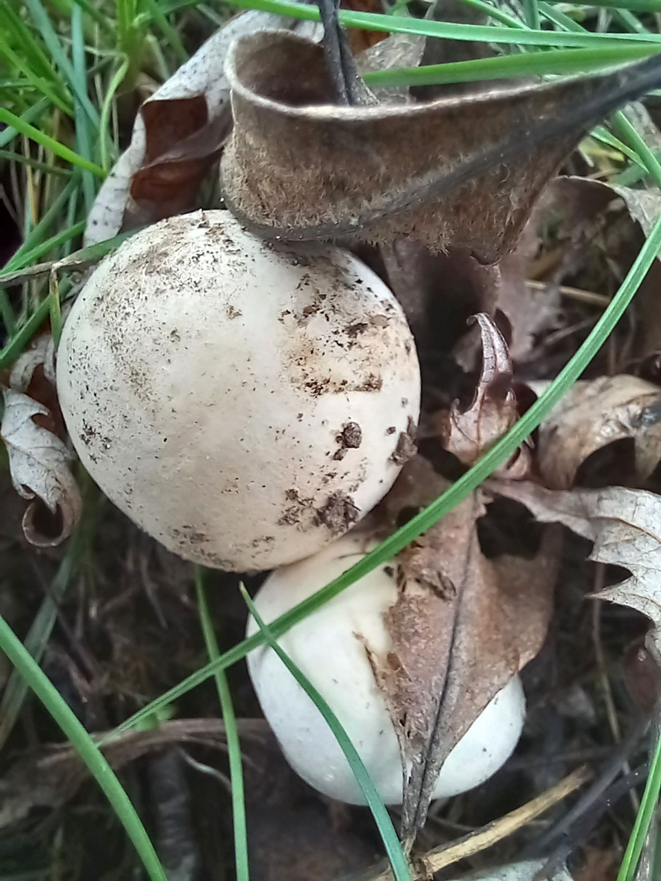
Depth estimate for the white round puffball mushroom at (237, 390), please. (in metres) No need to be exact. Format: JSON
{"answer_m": 0.16}

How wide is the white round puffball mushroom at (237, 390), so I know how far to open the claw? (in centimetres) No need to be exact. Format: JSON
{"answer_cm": 5}

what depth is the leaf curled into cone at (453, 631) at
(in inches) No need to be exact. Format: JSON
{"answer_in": 7}

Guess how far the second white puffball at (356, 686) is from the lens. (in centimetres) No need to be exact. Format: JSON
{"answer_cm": 17}

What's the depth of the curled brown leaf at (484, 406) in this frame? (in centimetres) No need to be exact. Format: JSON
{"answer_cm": 18}

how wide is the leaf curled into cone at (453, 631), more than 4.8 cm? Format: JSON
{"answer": false}

